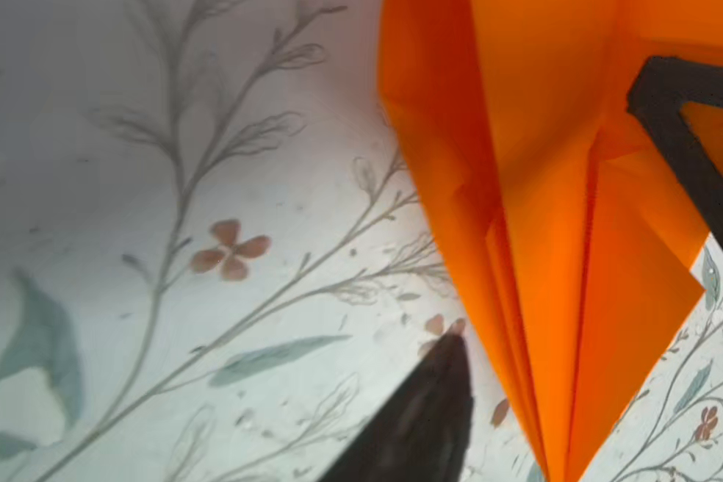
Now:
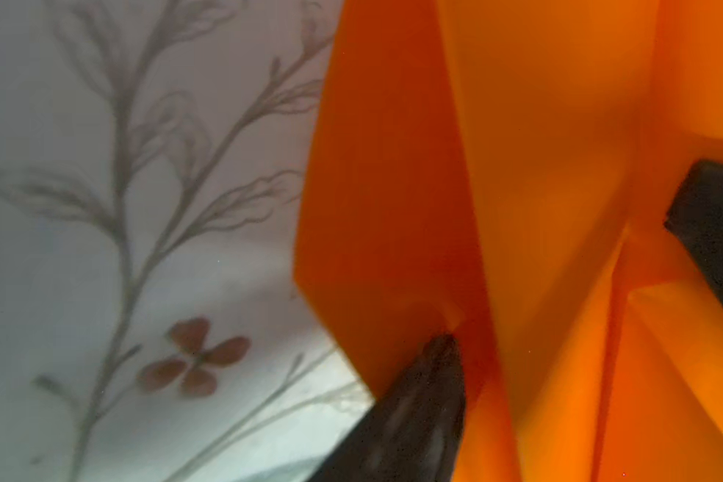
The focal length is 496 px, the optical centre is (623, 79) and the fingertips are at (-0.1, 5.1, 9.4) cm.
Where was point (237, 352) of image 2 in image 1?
[261, 247]
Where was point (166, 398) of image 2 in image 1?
[211, 279]
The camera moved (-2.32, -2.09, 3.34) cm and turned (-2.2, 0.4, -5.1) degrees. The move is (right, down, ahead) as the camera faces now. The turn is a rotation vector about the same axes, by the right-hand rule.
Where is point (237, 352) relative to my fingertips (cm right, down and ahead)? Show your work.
In image 1: (261, 247)
Lens distortion: small
Corrected for the turn = (261, 247) rotated by (2.2, -0.4, 5.1) degrees = (247, 194)
Shift in y = 194 - 352 = -158 px
Pixels from centre = 194 - 79 = 115 px
Depth = (focal length · move down - pixels from centre · move ahead) / shift = (496 · (-2.09) - 115 · 3.34) / (-158) = (-1036.64 - 384.1) / (-158) = -1420.74 / (-158) = 9.0 cm
Right of the camera ≈ -7.0 cm
Down from the camera ≈ 4.7 cm
From the fingertips = (right, down, depth) - fingertips = (-7.0, 4.7, 9.0) - (-0.1, 5.1, 9.4) = (-6.9, -0.4, -0.4) cm
Between the fingers? no
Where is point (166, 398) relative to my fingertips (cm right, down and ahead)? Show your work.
In image 1: (211, 279)
Lens distortion: small
Corrected for the turn = (211, 279) rotated by (2.2, -0.4, 5.1) degrees = (195, 221)
Shift in y = 221 - 398 = -177 px
Pixels from centre = 221 - 79 = 142 px
Depth = (focal length · move down - pixels from centre · move ahead) / shift = (496 · (-2.09) - 142 · 3.34) / (-177) = (-1036.64 - 474.28) / (-177) = -1510.92 / (-177) = 8.5 cm
Right of the camera ≈ -7.9 cm
Down from the camera ≈ 5.2 cm
From the fingertips = (right, down, depth) - fingertips = (-7.9, 5.2, 8.5) - (-0.1, 5.1, 9.4) = (-7.8, 0.1, -0.9) cm
Between the fingers? no
